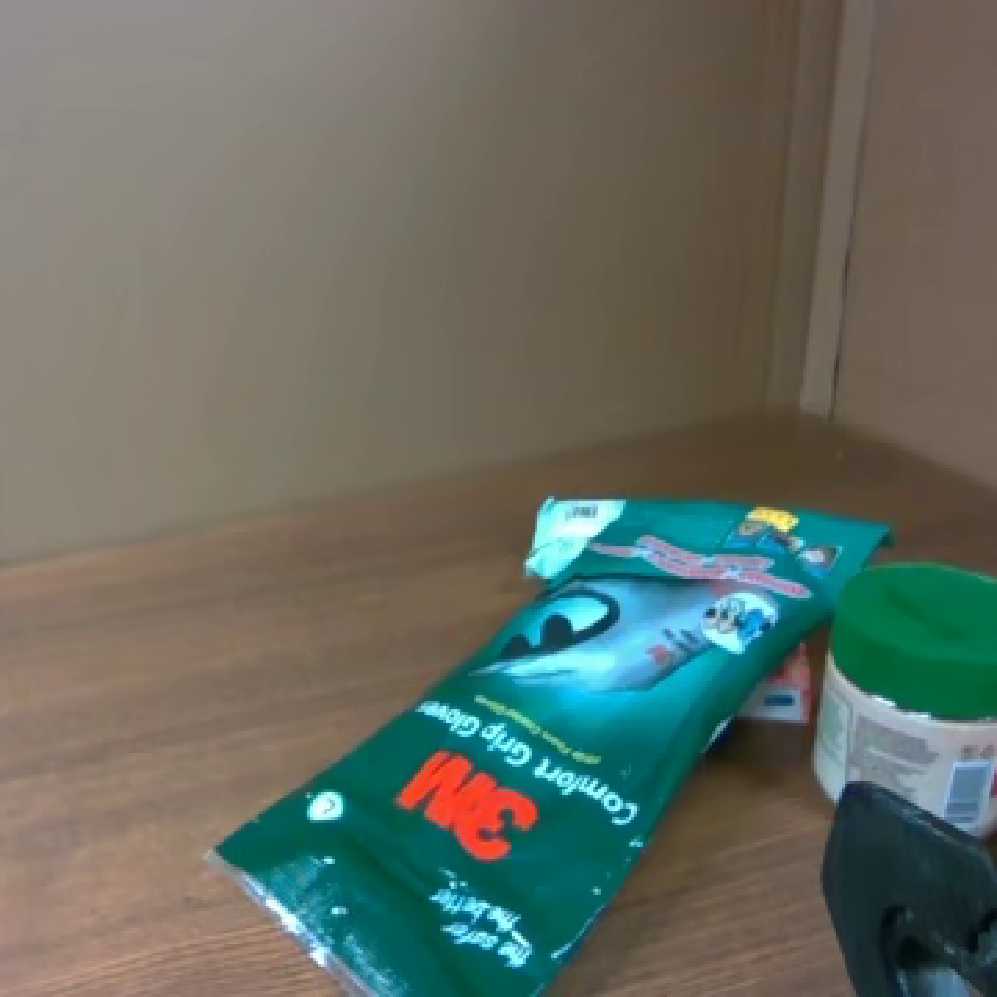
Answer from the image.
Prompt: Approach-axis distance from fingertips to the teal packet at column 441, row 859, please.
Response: Approximately 167 mm

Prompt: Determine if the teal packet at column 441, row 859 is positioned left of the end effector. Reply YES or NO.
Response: NO

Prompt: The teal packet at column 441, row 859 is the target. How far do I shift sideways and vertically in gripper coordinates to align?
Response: 16 mm right, 181 mm down

